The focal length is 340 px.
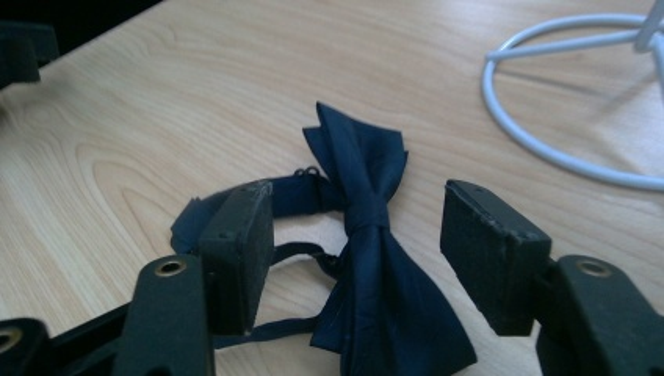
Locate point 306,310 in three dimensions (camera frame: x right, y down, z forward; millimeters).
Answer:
(-10, 48, 132)

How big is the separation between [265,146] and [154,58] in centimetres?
16.5

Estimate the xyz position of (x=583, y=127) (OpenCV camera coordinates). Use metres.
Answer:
(0.123, -0.029, 0.165)

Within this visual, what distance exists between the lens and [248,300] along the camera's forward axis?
0.07 m

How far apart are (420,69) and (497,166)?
0.09 meters

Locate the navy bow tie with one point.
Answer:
(367,257)

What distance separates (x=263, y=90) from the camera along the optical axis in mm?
228

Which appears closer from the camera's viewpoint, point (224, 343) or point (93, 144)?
point (224, 343)

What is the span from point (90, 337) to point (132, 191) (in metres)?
0.14

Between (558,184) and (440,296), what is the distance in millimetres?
81

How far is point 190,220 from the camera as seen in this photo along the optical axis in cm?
13.4

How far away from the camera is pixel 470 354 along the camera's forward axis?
0.11 m

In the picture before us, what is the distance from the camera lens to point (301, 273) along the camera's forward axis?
0.464 feet

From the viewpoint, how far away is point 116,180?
0.20 metres

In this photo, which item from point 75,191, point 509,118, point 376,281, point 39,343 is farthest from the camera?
point 75,191

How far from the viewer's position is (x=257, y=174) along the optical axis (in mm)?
181

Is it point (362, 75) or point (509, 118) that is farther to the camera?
point (362, 75)

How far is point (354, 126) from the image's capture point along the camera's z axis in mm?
157
